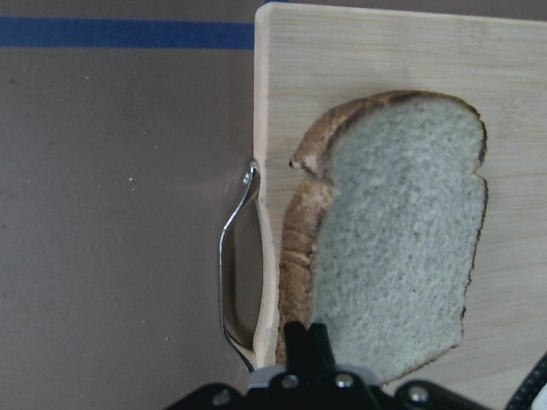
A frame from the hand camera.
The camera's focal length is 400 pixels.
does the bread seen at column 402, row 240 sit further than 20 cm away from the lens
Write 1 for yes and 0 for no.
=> 0
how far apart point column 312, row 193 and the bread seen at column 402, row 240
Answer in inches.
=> Estimated: 1.9 in.
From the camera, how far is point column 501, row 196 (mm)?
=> Depth: 206 mm.
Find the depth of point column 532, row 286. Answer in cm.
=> Somewhere near 23.6 cm.
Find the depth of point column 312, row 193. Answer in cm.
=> About 14.9 cm from the camera.
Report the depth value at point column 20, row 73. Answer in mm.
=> 145 mm.
